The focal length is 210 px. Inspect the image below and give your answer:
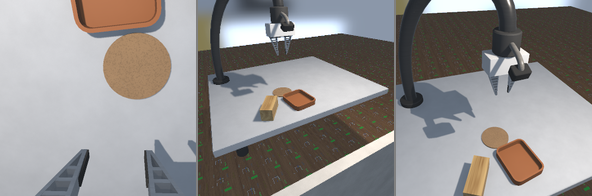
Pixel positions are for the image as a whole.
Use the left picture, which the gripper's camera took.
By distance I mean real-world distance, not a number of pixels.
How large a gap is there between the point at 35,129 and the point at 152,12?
25.5 cm

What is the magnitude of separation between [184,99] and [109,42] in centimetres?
14.0

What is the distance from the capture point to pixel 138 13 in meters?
0.264

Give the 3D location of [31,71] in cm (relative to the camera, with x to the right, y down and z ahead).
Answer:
(-9.5, -3.9, 31.9)

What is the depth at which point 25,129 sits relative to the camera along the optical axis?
1.183 feet

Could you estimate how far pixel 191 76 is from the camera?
28.7cm

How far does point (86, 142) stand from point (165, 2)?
0.796 feet

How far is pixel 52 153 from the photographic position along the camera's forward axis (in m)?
0.373

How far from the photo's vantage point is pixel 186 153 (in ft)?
1.108

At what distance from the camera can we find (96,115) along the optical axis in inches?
13.11

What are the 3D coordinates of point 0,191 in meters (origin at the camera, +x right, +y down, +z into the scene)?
(-0.181, 0.177, 0.424)

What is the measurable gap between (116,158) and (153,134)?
79 mm

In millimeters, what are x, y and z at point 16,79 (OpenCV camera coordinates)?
(-119, -28, 328)

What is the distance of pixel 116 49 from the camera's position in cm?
28.5

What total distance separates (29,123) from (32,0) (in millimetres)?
184

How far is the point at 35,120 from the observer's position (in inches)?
13.84

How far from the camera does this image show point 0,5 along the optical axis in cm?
29.0
